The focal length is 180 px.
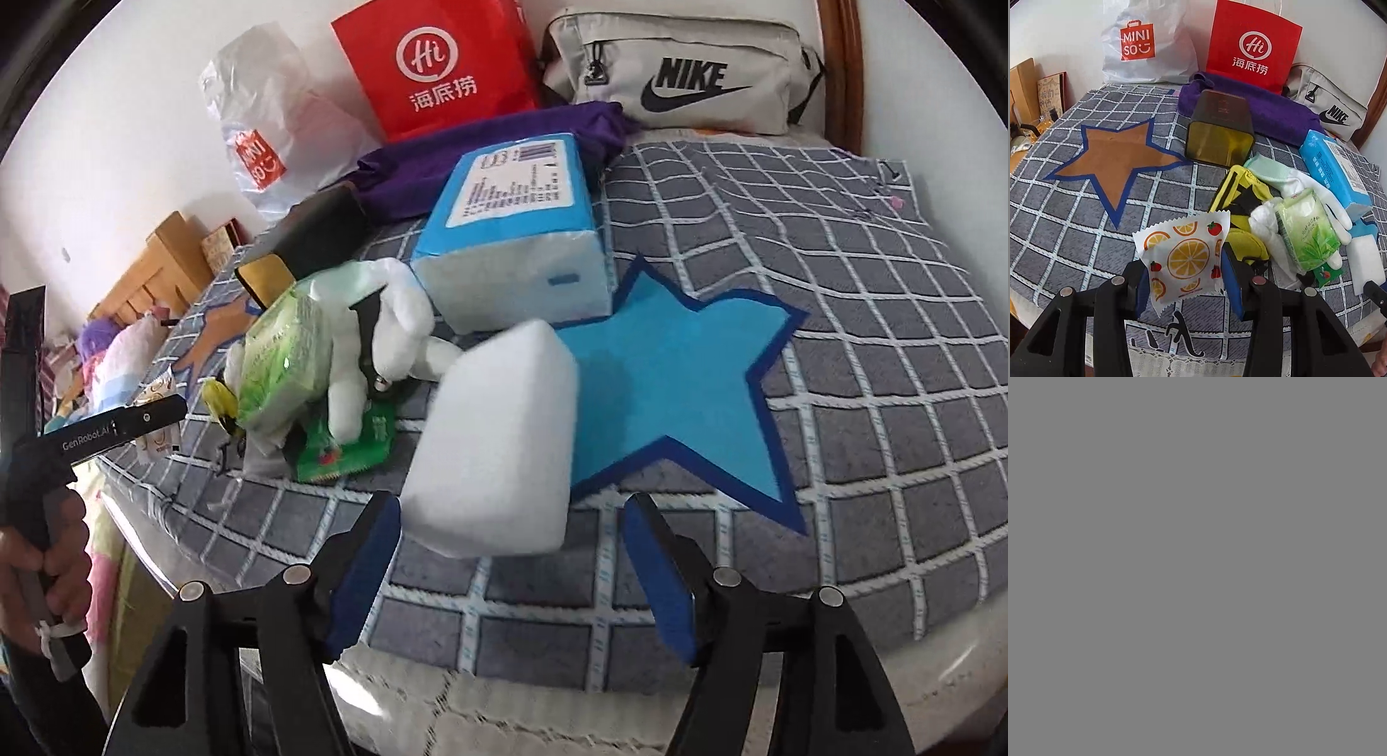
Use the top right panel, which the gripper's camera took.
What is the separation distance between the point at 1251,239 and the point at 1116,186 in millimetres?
152

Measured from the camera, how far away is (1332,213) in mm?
188

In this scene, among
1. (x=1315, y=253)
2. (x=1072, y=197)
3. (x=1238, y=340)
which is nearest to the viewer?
(x=1238, y=340)

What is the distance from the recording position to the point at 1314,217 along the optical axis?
0.494 feet

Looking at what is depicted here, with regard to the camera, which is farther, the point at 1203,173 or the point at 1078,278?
the point at 1203,173

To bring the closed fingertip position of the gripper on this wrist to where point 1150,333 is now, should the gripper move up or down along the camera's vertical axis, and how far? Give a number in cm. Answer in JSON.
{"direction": "down", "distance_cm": 7.0}

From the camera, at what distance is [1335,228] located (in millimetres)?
175

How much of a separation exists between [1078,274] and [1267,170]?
0.254m

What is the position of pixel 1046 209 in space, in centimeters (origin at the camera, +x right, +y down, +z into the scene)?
(-17.2, 2.0, 14.7)

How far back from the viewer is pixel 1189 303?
0.418ft

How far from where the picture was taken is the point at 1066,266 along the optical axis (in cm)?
12.1

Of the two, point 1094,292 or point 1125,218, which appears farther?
point 1125,218

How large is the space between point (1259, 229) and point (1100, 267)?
0.481 feet

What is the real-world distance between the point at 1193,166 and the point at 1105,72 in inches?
16.04

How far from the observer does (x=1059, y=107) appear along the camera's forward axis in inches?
20.20

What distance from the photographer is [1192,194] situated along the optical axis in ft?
0.650

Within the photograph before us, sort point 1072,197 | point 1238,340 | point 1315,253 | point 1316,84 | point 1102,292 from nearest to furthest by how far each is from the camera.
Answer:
point 1102,292 → point 1238,340 → point 1315,253 → point 1072,197 → point 1316,84

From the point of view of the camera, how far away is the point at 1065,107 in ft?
1.763

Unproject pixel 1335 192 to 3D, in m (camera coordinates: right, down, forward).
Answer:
(0.202, 0.001, 0.204)

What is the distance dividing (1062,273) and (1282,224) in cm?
21.1

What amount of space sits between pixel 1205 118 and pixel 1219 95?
0.083 m

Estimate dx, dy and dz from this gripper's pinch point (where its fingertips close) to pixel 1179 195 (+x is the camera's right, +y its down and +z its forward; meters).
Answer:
(-0.012, -0.036, 0.065)

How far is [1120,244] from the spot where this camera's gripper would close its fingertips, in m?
0.068

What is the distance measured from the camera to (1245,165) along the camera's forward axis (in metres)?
0.213

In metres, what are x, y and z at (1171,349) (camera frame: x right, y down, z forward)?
(-0.019, 0.127, 0.097)

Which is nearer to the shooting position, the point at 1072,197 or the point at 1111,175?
the point at 1072,197

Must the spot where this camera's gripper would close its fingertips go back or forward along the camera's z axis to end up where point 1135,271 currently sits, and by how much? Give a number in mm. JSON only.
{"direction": "back", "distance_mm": 51}
